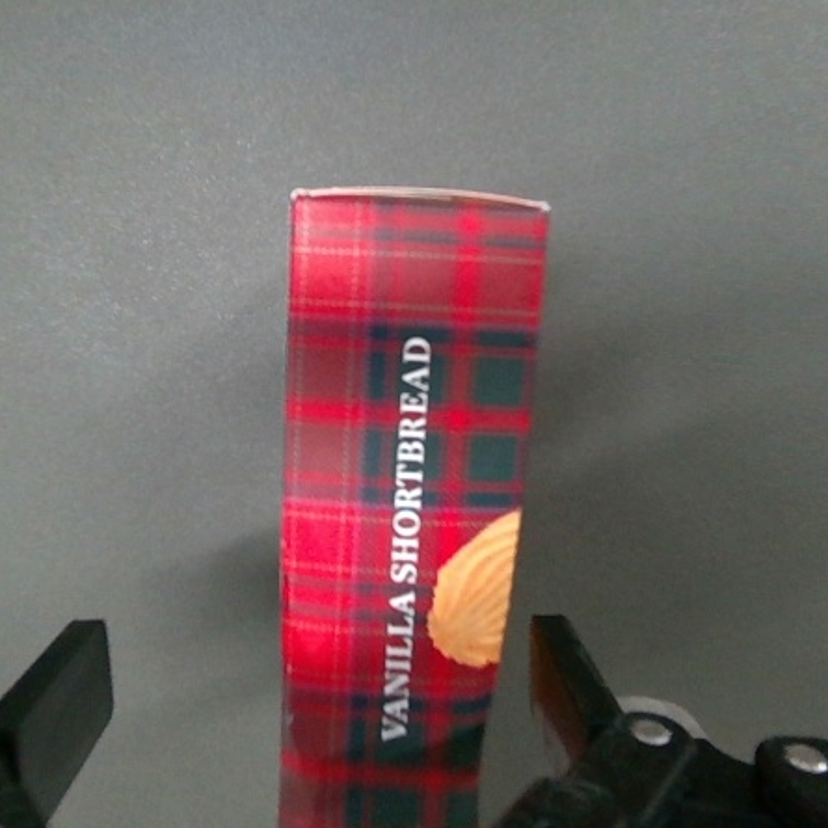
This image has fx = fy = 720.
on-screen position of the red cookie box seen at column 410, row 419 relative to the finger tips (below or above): above
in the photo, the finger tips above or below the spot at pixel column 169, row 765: above
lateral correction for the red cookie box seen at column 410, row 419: right
